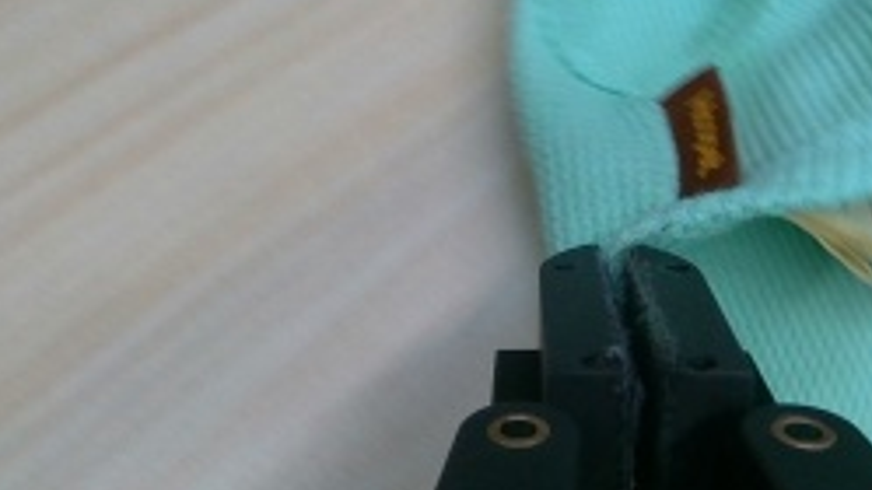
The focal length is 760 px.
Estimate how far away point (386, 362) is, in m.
0.138
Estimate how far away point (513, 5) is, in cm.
16.9
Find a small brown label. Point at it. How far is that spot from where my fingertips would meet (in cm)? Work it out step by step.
Where the fingertips would meet: at (611, 313), depth ≈ 11.4 cm
Small brown label: at (698, 131), depth ≈ 14.0 cm
Forward = object depth − fingertip depth = 14.0 − 11.4 = 2.6 cm
Right of the fingertips ≈ 1.8 cm
Down from the fingertips ≈ -3.2 cm
Straight-line distance = √(forward² + right² + down²) = √(2.6² + 1.8² + (-3.2)²) = 4.5 cm
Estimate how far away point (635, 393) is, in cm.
8.5
